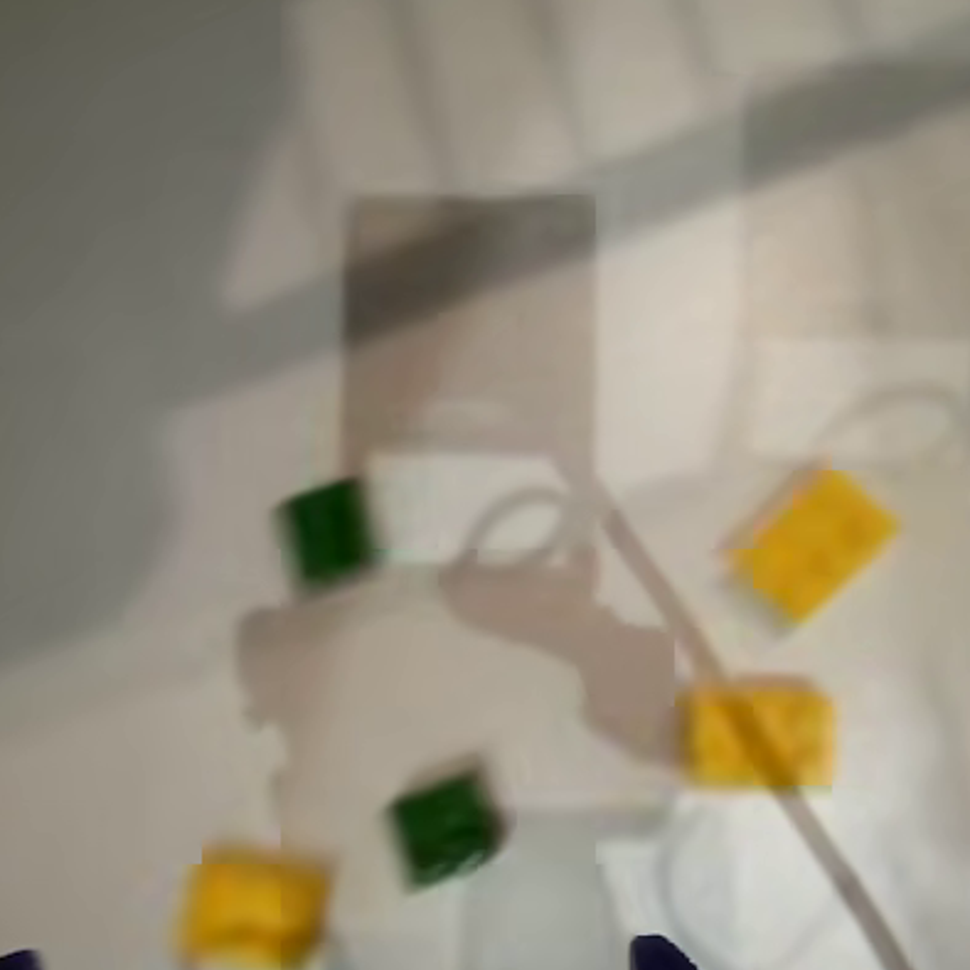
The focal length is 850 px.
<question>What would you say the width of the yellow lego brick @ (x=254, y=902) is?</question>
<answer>Roughly 31 mm</answer>
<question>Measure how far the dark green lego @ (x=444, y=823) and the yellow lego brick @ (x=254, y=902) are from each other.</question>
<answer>Roughly 44 mm</answer>
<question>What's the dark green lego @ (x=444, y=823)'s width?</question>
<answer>Roughly 21 mm</answer>
